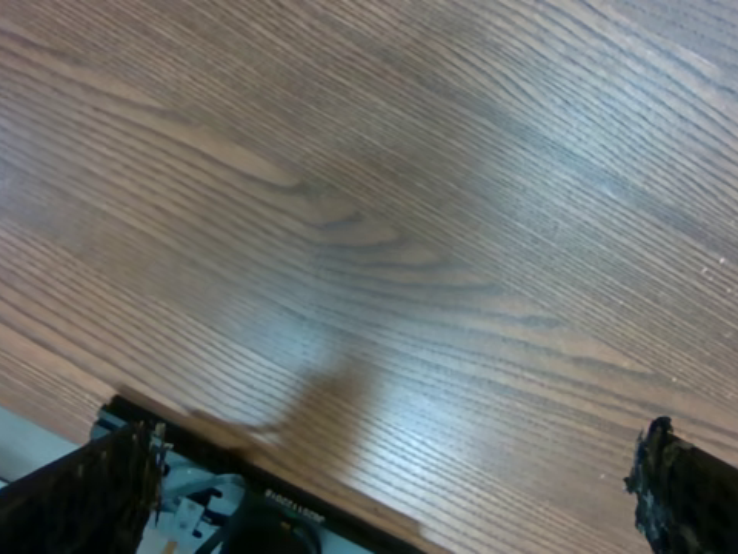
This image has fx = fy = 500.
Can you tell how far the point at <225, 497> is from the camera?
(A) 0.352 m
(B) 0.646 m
A
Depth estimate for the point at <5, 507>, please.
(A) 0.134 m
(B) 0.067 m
B
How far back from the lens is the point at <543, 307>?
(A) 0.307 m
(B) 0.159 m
A
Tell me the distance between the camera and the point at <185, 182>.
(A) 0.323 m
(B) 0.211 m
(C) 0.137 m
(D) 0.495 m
A
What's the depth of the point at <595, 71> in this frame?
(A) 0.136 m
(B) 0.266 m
B
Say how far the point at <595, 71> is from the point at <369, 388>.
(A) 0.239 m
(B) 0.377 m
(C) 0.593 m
A
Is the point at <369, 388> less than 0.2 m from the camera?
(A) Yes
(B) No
B
